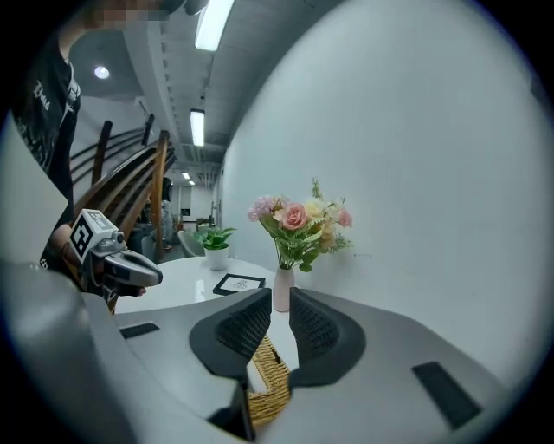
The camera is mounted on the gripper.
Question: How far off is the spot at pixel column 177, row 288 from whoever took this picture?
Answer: 35.9 cm

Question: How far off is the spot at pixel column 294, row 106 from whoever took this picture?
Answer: 49.8 cm

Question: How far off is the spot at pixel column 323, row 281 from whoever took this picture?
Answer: 38.6 cm

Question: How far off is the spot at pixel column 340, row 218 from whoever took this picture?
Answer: 24.8 cm

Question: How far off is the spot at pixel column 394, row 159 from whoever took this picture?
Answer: 21.4 cm

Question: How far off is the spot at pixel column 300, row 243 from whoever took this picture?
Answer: 24.3 cm

